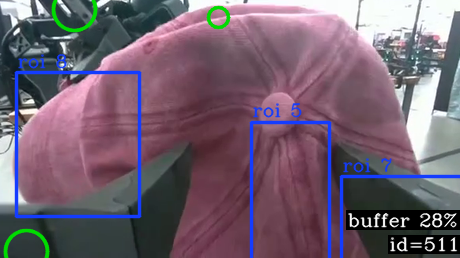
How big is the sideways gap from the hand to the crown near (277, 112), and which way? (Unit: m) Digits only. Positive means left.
-0.006
